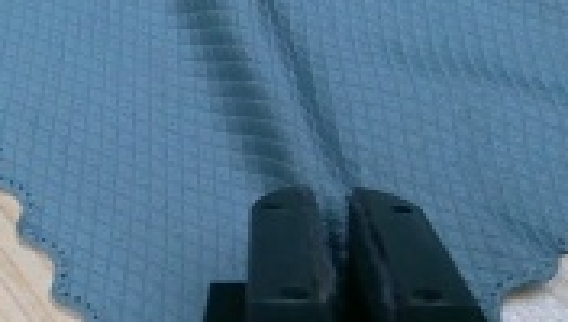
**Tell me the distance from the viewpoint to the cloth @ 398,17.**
137 millimeters.

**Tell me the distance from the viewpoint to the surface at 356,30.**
134 millimeters.

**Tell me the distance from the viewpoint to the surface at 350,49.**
130 millimeters.

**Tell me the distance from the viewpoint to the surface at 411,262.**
80 millimeters.

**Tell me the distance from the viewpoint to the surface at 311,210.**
93 millimeters.

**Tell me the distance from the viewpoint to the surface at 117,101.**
123 millimeters.

